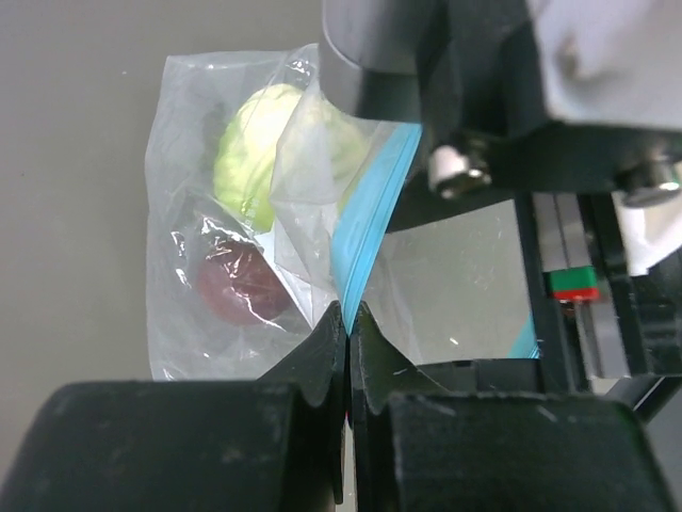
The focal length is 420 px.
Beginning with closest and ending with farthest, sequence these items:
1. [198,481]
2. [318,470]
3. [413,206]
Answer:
[198,481]
[318,470]
[413,206]

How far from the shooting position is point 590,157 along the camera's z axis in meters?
0.048

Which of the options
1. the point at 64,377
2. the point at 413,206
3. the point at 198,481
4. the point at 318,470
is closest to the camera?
the point at 198,481

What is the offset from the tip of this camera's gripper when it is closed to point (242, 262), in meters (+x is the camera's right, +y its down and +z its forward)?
(-0.071, -0.015, 0.130)

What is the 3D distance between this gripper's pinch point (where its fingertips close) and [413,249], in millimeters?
179

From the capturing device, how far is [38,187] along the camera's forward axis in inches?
11.44

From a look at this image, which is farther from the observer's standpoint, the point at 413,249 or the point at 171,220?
the point at 413,249

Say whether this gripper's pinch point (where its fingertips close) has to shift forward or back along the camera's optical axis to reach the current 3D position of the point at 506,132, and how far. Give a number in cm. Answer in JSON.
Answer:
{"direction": "back", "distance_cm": 10.2}

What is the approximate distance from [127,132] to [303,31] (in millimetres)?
151

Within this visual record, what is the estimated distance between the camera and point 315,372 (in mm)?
85

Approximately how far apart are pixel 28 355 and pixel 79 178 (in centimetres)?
12.8

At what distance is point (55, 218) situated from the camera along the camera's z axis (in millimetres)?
291

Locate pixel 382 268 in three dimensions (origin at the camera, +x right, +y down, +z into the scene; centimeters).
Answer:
(2.7, 0.9, 31.7)

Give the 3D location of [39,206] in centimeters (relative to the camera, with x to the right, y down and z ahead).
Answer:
(-21.6, -3.5, 29.0)

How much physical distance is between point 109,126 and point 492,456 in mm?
341

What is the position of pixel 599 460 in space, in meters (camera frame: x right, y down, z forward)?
(0.019, 0.015, 0.031)

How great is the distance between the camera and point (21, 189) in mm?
289

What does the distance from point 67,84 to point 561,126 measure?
1.163 feet

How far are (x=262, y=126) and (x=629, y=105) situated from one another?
22.6cm

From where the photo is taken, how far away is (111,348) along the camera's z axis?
291 mm

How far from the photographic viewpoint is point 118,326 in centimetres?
29.2

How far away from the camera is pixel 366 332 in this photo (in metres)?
0.112

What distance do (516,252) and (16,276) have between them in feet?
1.203

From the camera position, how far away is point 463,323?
1.052 ft

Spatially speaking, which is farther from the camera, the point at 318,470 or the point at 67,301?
the point at 67,301

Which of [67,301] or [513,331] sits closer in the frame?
[67,301]

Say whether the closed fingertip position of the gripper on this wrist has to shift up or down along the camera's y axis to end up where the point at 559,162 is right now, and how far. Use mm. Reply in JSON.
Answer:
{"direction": "up", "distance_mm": 31}
